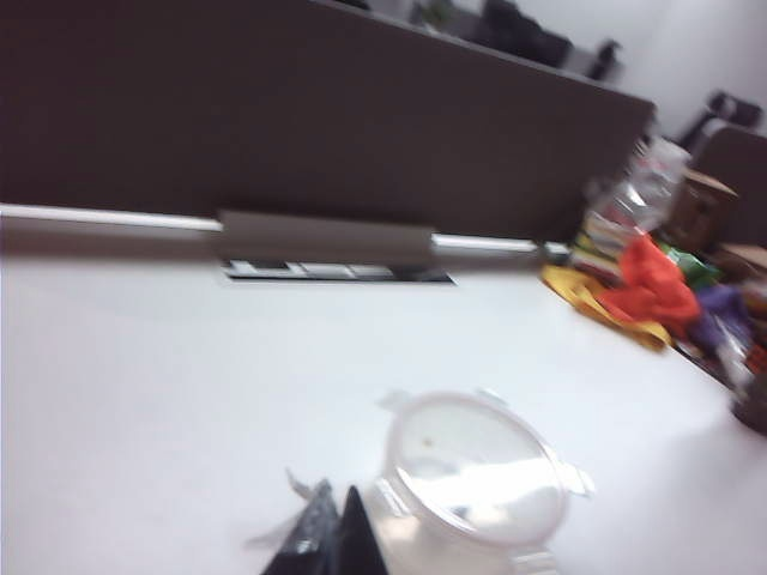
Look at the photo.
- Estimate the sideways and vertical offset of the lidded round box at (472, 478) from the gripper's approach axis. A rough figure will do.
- right by 0.07 m, down by 0.28 m
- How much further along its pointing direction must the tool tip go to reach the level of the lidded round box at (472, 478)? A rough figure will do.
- roughly 0.26 m
